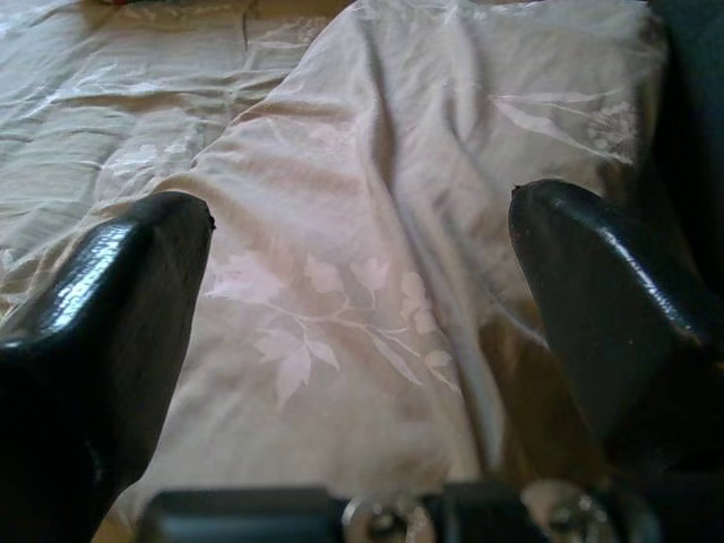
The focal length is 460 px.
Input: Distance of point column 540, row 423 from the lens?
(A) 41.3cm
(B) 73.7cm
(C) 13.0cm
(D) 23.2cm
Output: D
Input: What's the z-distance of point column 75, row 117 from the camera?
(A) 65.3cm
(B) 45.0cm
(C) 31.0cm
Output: A
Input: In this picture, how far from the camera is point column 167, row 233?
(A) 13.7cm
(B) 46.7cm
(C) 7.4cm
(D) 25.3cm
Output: C
